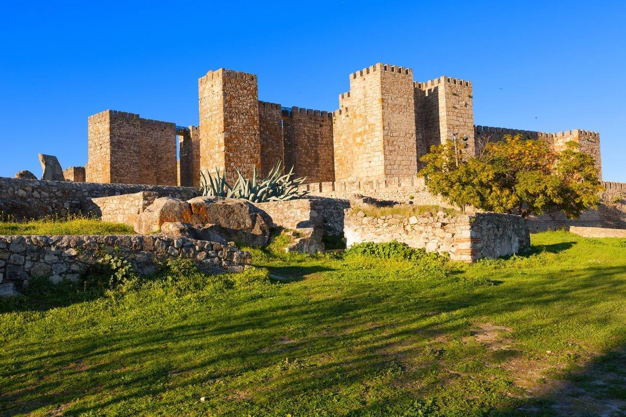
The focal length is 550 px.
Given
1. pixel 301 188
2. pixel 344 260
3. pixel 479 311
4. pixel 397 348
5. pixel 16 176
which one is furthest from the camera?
pixel 301 188

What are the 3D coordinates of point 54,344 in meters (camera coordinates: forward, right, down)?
(5.91, -2.79, 1.47)

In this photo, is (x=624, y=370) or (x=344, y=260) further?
(x=344, y=260)

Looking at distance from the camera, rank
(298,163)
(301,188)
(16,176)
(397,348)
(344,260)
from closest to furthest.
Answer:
(397,348)
(344,260)
(16,176)
(301,188)
(298,163)

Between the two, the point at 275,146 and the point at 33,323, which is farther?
the point at 275,146

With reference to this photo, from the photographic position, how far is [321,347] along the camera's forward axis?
18.3 feet

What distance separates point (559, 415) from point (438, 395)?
867 millimetres

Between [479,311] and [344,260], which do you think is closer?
[479,311]

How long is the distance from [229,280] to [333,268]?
2.91 m

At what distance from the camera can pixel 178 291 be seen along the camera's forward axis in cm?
807

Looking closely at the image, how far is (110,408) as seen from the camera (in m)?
4.27

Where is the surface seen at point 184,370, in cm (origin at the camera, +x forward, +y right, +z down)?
(503, -118, 149)

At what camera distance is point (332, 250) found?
13844 millimetres

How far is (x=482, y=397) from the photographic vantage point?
14.0ft

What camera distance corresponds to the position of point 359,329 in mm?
6277

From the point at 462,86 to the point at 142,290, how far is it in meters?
26.1

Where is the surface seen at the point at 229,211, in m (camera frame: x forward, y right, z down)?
(13.58, -2.08, 0.07)

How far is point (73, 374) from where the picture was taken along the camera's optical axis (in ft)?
16.6

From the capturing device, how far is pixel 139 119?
102 ft

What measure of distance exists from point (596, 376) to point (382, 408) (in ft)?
6.78

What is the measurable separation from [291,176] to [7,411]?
28104mm

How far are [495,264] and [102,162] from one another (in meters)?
24.2

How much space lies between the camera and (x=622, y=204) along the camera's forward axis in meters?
38.1
